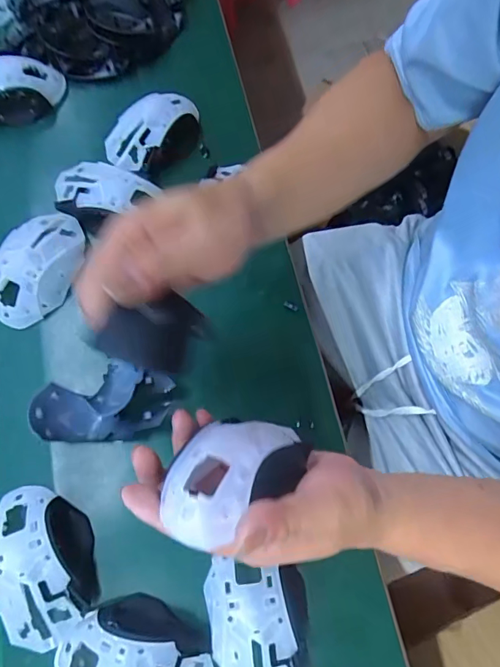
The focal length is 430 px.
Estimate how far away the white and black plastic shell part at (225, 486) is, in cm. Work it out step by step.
Edge pixels: (167, 534), (292, 429)
Actual size ≈ 9.7 cm
Size in pixels = sqrt((292 - 167)^2 + (534 - 429)^2) = 163 px
Distance = focal length * actual size / size in pixels = 430 * 9.7 / 163 = 25.6 cm
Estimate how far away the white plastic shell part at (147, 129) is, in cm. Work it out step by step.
Edge pixels: (104, 146), (202, 146)
Actual size ≈ 10.5 cm
Size in pixels = 202 - 104 = 98 px
Distance = focal length * actual size / size in pixels = 430 * 10.5 / 98 = 46.1 cm
